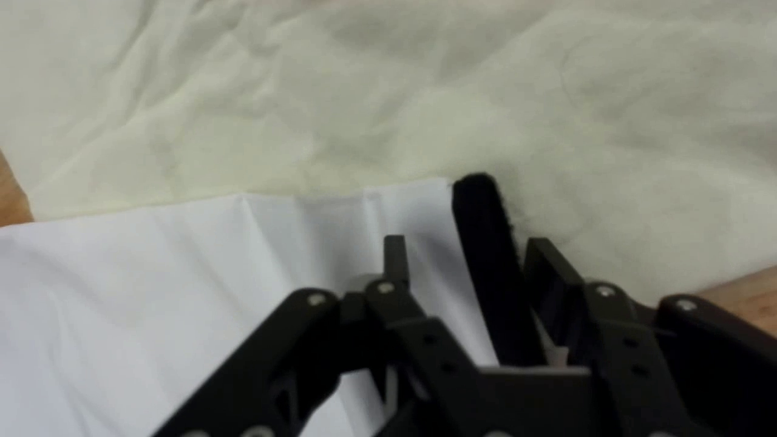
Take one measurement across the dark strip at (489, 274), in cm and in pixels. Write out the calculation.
True size ≈ 1.7 cm
Edges: (471, 279), (520, 266)
Size in pixels = sqrt((520 - 471)^2 + (279 - 266)^2) = 51 px
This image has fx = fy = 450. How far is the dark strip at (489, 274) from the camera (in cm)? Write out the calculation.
Depth = focal length * true size / size in pixels = 450 * 1.7 / 51 = 15.0 cm
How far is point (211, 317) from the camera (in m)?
0.22
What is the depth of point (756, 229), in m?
0.14
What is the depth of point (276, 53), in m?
0.18
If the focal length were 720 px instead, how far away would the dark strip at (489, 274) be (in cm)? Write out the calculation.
Depth = focal length * true size / size in pixels = 720 * 1.7 / 51 = 24.0 cm
